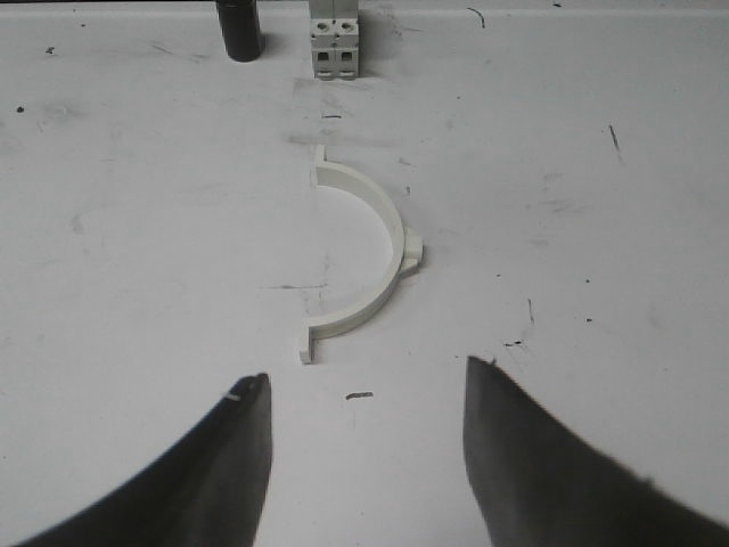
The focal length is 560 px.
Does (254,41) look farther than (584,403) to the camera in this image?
Yes

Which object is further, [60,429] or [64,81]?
[64,81]

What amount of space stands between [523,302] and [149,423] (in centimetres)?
23.3

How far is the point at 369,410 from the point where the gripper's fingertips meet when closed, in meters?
0.210

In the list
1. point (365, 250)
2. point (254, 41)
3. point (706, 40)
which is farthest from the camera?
point (706, 40)

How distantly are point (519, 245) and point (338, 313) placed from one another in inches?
5.26

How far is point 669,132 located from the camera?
42.5 centimetres

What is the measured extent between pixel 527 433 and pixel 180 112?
0.407 metres

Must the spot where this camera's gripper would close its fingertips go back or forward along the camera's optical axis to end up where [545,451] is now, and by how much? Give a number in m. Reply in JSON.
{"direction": "back", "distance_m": 0.037}

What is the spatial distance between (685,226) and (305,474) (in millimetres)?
296

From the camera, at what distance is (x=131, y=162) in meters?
0.407

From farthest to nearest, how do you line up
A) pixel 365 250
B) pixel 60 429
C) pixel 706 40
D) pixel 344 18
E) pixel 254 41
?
pixel 706 40
pixel 254 41
pixel 344 18
pixel 365 250
pixel 60 429

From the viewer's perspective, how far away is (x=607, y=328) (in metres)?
0.345

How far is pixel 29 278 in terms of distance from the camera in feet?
1.186

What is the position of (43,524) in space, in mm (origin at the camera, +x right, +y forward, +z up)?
(-163, 291, -136)

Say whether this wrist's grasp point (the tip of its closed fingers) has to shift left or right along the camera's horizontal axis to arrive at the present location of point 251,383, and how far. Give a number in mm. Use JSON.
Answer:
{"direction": "left", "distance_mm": 25}

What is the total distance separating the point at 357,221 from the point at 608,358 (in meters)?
0.179

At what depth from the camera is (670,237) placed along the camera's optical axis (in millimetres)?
379

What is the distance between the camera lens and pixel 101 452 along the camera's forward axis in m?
0.309

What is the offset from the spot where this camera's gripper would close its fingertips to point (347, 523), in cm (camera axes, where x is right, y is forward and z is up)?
(-1.0, 17.5, -10.4)

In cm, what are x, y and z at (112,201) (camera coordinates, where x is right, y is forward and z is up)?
(-17.2, 39.1, 4.1)

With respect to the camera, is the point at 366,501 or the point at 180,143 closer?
the point at 366,501

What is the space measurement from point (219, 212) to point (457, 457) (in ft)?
0.723

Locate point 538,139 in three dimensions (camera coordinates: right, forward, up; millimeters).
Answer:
(132, 420, 90)

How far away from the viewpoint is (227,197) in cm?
39.3

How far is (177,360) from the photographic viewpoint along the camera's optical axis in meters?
0.335

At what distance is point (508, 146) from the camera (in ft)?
1.367
